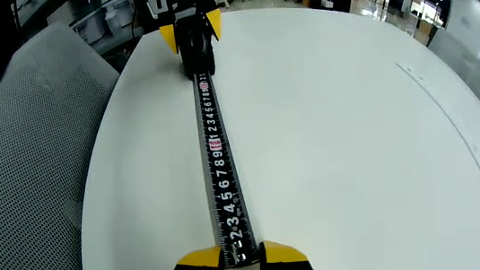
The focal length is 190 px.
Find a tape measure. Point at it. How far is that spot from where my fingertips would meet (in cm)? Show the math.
Where the fingertips would meet: at (248, 242), depth ≈ 12.5 cm
Tape measure: at (229, 213), depth ≈ 12.6 cm
Ahead = object depth - fingertip depth = 12.6 - 12.5 = 0.1 cm
Right of the fingertips ≈ -1.3 cm
Down from the fingertips ≈ -2.2 cm
Distance = √(ahead² + right² + down²) = √(0.1² + (-1.3)² + (-2.2)²) = 2.6 cm
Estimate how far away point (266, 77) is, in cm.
24.0
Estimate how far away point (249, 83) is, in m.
0.233
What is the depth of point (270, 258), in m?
0.086
